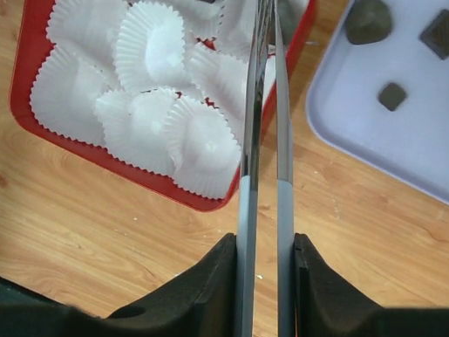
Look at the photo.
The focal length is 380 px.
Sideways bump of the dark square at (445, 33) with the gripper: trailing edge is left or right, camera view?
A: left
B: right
A: left
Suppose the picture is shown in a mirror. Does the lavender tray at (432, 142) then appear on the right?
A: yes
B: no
B: no
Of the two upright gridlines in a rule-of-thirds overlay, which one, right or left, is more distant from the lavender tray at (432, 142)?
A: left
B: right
A: left
